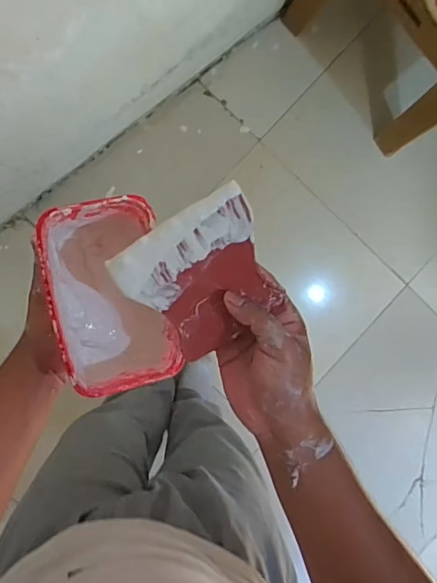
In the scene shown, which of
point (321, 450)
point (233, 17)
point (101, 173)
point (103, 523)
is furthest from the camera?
point (101, 173)

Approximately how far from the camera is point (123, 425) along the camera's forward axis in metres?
0.898

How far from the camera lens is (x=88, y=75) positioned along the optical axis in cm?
88.8

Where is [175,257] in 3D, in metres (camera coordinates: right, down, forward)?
(-0.034, -0.027, 0.383)

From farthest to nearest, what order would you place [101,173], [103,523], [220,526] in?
[101,173] → [220,526] → [103,523]

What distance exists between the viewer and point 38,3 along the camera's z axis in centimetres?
59.0

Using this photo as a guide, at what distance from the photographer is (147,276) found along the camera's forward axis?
0.388 m

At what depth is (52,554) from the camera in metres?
0.497

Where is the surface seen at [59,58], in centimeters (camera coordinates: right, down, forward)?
(-25.5, -37.4, 75.1)

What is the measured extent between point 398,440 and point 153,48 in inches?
51.42

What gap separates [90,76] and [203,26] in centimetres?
29.7

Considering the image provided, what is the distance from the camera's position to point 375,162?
1409mm

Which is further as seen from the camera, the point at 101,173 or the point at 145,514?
the point at 101,173

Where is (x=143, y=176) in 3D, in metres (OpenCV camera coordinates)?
(-0.214, -0.330, 1.357)

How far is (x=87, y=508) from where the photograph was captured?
58.9 cm

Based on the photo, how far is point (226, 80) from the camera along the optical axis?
135.6 cm

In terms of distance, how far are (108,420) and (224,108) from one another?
89.5 cm

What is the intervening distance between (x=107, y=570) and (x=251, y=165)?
1133 mm

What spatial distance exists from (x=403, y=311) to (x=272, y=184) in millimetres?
548

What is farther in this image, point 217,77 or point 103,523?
point 217,77

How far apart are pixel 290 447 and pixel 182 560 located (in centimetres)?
19.2

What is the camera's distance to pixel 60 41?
706 millimetres
